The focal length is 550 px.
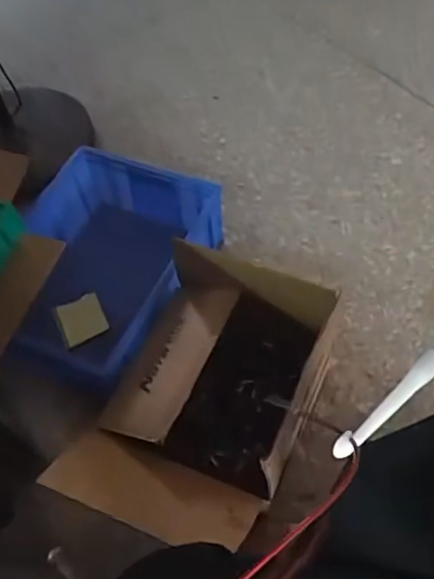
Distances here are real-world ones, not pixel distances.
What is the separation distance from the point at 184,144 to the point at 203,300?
691 millimetres

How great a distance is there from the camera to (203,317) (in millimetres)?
938

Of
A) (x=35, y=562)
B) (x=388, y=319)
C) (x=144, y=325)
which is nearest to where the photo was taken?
(x=35, y=562)

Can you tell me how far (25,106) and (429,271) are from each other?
1.06 meters

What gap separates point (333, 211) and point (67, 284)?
2.037 ft

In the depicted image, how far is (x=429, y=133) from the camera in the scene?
1.39 metres

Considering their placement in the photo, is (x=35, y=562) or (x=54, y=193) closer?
(x=35, y=562)

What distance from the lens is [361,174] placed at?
1.32 metres

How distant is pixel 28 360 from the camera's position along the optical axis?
96.6 cm

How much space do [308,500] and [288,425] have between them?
0.726ft

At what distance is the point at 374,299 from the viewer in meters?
1.16

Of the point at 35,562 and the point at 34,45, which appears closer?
the point at 35,562

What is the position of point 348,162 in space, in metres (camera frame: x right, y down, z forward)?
(0.318, -0.306, 1.335)

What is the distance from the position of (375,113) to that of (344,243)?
416mm

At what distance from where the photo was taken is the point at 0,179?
47.36 inches

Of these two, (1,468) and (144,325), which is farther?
(144,325)

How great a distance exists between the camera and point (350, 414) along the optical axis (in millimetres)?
1033

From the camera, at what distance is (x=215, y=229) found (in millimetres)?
1234

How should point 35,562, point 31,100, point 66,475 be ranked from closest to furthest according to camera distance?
point 66,475, point 35,562, point 31,100

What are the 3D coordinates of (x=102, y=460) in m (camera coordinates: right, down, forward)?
(-0.170, 0.254, 0.817)

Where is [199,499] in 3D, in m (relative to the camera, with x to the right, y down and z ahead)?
(-0.025, 0.301, 0.778)

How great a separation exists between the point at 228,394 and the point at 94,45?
0.96m

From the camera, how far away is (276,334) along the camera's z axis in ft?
3.30
